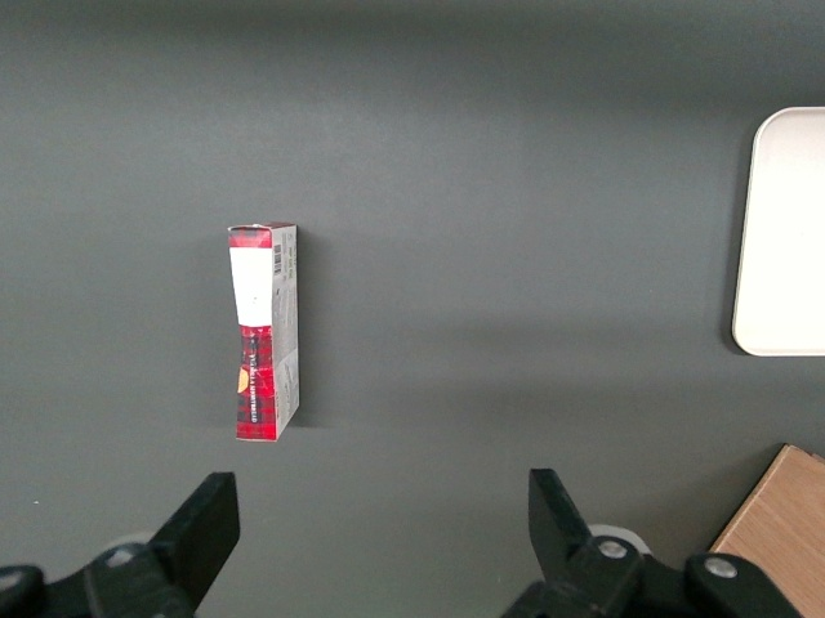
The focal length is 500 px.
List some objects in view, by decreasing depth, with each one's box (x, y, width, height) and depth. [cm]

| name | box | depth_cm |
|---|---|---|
| white tray | [733, 108, 92, 247] | 54.4 |
| brown wooden block | [712, 445, 113, 173] | 53.9 |
| red and white box | [228, 223, 71, 219] | 42.9 |

